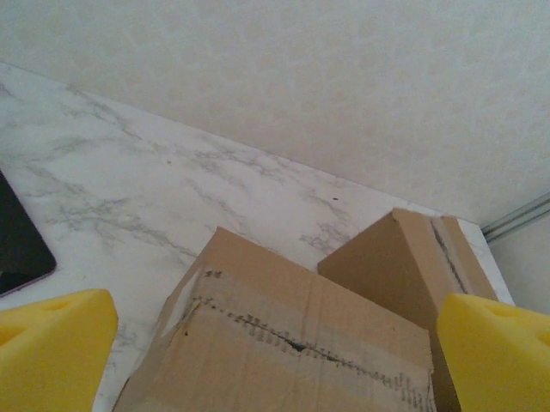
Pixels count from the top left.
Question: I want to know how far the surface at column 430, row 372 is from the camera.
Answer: ~30.0 centimeters

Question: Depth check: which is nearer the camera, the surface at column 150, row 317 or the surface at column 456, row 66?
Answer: The surface at column 150, row 317

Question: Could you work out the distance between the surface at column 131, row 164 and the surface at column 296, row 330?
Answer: ~33.4 centimeters

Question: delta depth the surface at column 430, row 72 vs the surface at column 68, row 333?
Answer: ~41.4 centimeters

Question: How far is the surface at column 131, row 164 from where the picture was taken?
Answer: ~46.4 centimeters

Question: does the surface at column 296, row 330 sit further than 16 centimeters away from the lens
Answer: Yep

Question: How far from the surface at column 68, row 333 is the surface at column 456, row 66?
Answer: ~56.1 centimeters

